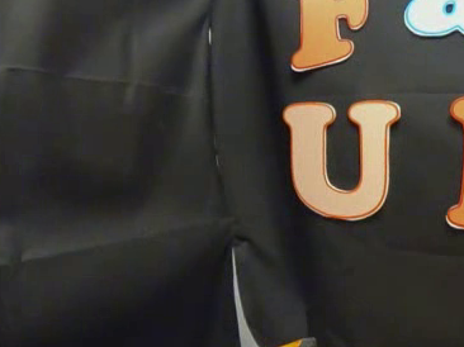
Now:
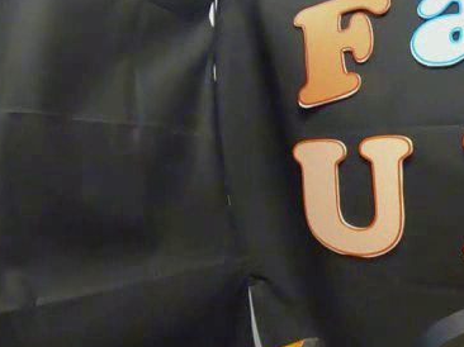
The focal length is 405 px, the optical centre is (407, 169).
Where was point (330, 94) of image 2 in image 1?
[322, 59]
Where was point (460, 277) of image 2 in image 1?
[440, 244]
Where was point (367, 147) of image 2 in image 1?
[356, 111]
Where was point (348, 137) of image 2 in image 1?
[337, 101]
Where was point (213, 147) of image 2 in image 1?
[205, 109]
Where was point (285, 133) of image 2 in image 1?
[276, 96]
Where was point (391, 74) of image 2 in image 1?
[383, 41]
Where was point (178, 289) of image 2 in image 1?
[163, 247]
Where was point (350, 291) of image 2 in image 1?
[332, 254]
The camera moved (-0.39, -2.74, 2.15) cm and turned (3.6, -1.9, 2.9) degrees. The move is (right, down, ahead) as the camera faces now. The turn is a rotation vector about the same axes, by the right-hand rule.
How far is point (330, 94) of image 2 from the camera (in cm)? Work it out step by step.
Same point in image 1: (322, 59)
Lens distortion: too large to triangulate
Depth ≈ 95.2 cm
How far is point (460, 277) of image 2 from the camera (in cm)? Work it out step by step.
Same point in image 1: (440, 244)
Lens distortion: too large to triangulate
Depth ≈ 82.8 cm
